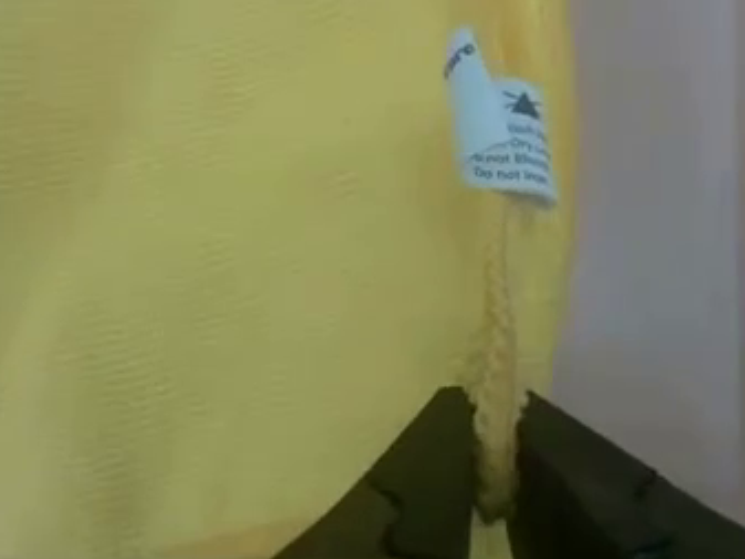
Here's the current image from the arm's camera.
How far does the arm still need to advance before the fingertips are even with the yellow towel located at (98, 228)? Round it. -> 0.04 m
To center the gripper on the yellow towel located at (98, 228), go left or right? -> left
